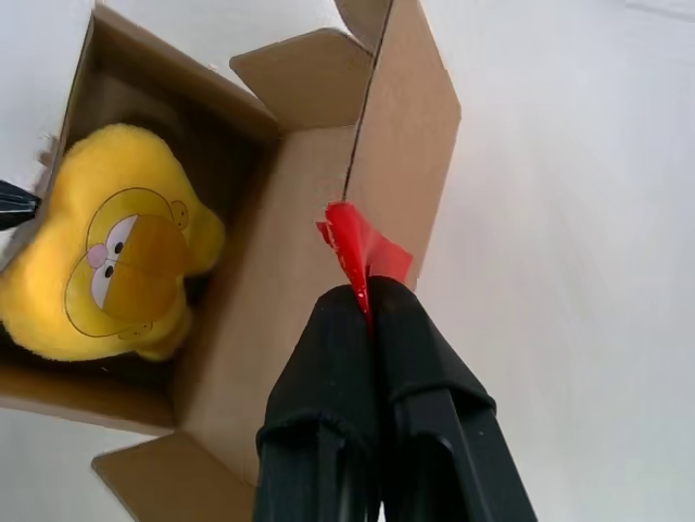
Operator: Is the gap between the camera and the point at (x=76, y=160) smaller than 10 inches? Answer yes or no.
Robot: yes
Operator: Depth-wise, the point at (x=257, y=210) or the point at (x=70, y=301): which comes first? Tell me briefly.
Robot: Going with the point at (x=70, y=301).
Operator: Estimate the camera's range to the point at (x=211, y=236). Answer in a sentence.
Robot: The depth is 8.5 inches.
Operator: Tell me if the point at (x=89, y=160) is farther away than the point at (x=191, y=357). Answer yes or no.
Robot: no
